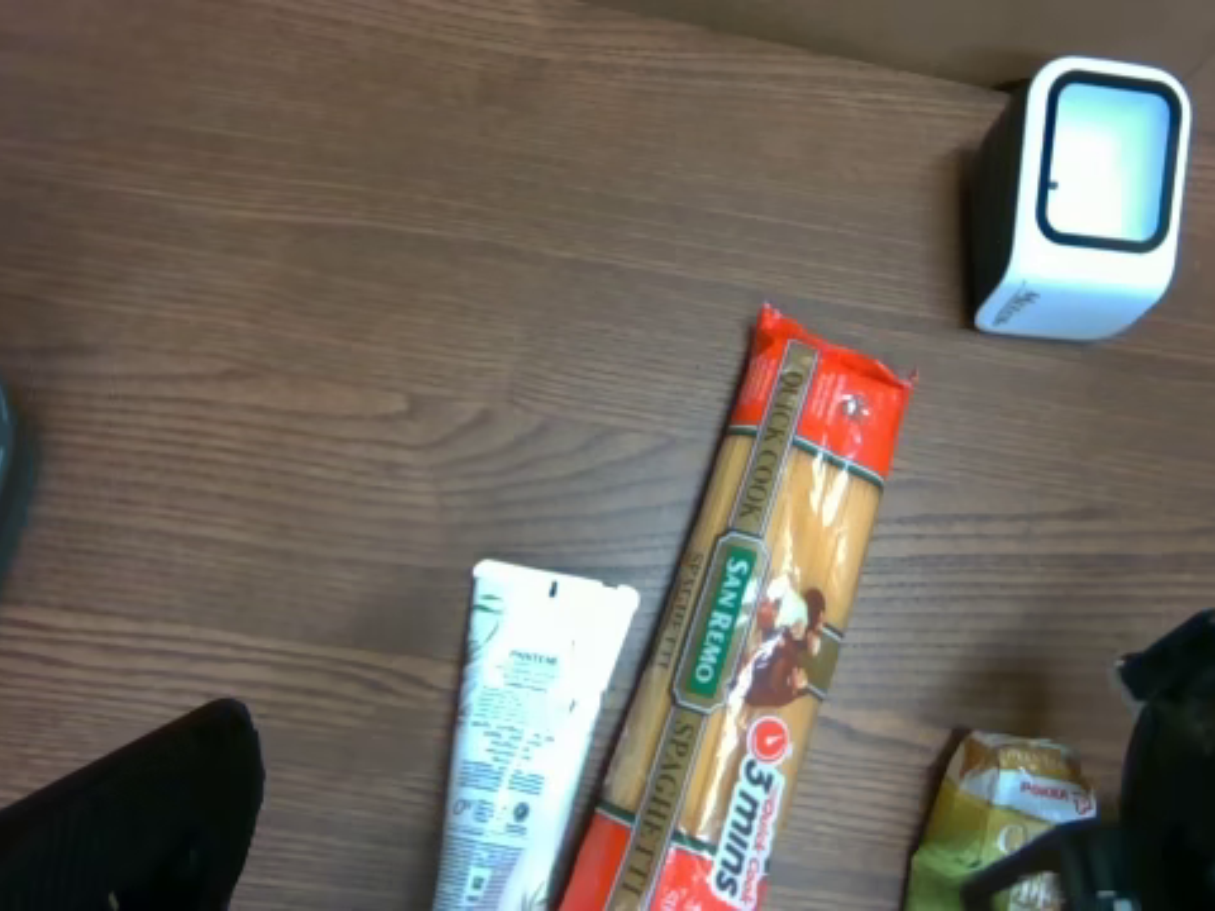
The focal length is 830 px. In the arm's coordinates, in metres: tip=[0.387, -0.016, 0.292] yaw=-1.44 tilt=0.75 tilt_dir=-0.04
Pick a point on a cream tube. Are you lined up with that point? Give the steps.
Cream tube: at (550, 621)
Spot straight below the gripper: (574, 705)
Offset right in the image ≈ -0.012 m
Offset up in the image ≈ 0.036 m
Image right, in the arm's axes = (cos(yaw), sin(yaw)) = (cos(-1.44), sin(-1.44)) = (0.130, -0.991)
Image up, in the arm's axes = (-sin(yaw), cos(yaw)) = (0.991, 0.130)
Move = offset right × image right + offset up × image up = -0.012 × (0.130, -0.991) + 0.036 × (0.991, 0.130) = (0.034, 0.017) m
Target = tip + move = (0.387, -0.016) + (0.034, 0.017) = (0.421, 0.001) m
Length of the move = √(0.034² + 0.017²) = 0.038 m
Lined up (within 0.02 m)? 0.038 ≥ 0.02, so no
